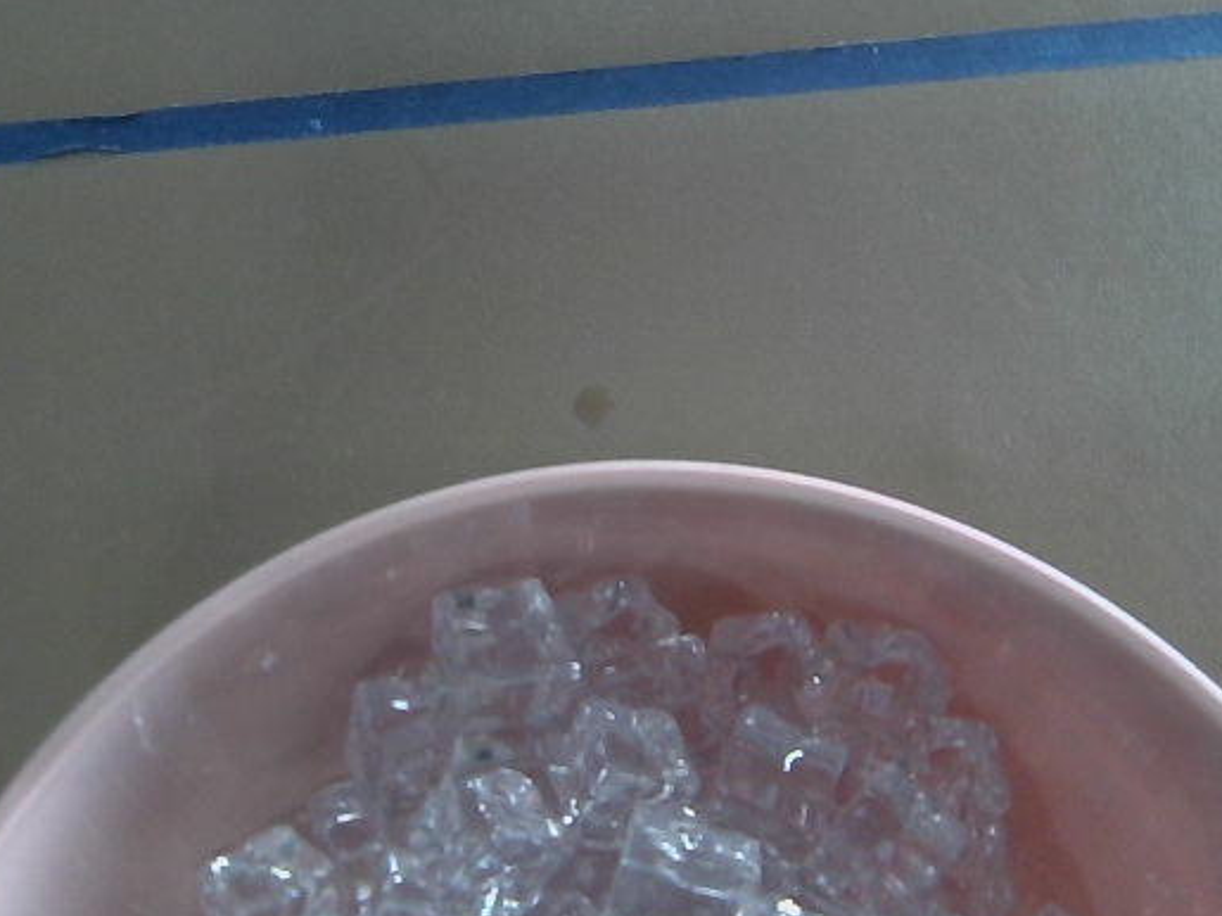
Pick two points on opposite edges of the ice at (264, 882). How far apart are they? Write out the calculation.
Real size ≈ 2.3 cm
Opposite edges: (202, 882), (335, 882)
Apparent size = 335 − 202 = 133 px
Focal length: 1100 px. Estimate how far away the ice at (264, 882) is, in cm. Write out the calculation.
Distance from the camera = focal length × real size / apparent size = 1100 × 2.3 / 133 = 19.0 cm
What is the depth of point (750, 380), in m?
0.243
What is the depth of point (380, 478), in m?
0.244
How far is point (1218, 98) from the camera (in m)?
0.246
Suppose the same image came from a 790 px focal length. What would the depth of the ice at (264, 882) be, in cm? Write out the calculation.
Distance from the camera = focal length × real size / apparent size = 790 × 2.3 / 133 = 13.7 cm
